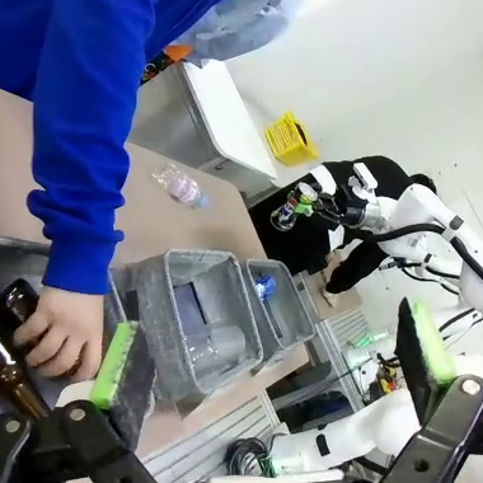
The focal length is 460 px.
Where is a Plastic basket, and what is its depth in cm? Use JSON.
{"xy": [289, 139], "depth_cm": 250.2}
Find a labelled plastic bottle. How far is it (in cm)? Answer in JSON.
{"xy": [172, 179], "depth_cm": 101.5}
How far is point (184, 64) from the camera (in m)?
1.637
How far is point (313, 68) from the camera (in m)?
2.928
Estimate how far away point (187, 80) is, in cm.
161.6
